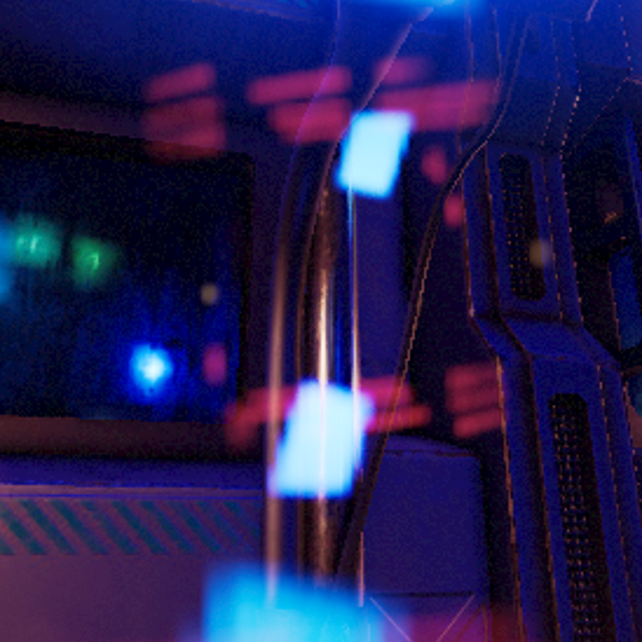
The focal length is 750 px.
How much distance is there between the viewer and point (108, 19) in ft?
8.84

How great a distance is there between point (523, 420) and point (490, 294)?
0.46 metres

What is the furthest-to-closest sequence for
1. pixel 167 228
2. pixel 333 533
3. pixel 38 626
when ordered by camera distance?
pixel 167 228 → pixel 38 626 → pixel 333 533

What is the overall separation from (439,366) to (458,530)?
2.02ft

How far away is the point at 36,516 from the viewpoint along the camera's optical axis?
6.66ft

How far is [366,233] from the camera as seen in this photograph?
2993 millimetres

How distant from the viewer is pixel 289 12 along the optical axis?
8.93ft

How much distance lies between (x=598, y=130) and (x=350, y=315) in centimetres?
252

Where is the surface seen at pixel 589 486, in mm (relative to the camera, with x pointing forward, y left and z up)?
(2129, -767, -461)

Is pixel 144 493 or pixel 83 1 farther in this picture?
pixel 83 1

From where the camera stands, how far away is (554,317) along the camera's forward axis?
2.40 m

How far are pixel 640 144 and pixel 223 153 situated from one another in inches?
75.5

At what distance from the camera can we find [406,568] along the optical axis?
81.9 inches

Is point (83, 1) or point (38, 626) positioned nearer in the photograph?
point (38, 626)

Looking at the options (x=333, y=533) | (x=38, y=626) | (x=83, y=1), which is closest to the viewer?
(x=333, y=533)

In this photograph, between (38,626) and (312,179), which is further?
(38,626)

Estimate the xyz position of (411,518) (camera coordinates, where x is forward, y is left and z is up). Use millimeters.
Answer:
(2125, -258, -545)

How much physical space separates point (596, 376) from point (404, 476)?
642 mm

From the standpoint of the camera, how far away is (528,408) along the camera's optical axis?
2.13 meters

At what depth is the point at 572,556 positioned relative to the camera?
6.79 ft

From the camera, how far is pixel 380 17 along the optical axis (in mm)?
797

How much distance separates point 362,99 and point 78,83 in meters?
2.32

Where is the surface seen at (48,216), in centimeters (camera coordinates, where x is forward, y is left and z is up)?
(301, 108, 43)
